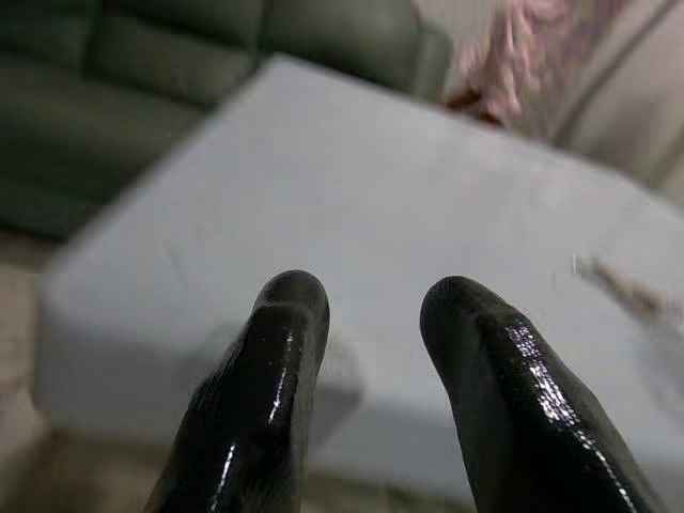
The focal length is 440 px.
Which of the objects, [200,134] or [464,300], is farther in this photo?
[200,134]

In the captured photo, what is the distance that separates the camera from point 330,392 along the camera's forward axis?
0.14m

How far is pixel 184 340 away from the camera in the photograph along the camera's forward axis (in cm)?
13.8

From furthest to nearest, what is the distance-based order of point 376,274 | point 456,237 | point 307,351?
point 456,237, point 376,274, point 307,351

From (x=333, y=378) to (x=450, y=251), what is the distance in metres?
0.15

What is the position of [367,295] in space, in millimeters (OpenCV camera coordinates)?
(10, 17, 197)

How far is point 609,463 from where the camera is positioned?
0.06 m

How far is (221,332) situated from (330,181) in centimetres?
18.7

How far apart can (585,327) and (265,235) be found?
186mm

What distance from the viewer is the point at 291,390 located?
6.2cm

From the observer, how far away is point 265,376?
0.205 feet

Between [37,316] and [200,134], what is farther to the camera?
[200,134]

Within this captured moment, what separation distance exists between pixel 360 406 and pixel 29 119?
1145mm

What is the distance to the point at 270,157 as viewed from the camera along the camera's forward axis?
31.5 centimetres

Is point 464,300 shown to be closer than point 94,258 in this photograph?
Yes

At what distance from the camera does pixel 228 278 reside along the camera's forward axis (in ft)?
0.56

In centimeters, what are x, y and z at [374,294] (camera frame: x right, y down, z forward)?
(1.4, 1.7, 19.9)

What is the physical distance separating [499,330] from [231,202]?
0.605 feet

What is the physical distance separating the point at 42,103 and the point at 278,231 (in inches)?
42.37

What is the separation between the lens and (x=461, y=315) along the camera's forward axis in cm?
8.5

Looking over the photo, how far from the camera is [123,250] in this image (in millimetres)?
164

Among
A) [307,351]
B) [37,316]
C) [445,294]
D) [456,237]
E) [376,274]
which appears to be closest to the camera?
[307,351]

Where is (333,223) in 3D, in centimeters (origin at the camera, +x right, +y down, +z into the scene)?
(-0.6, -1.9, 25.2)
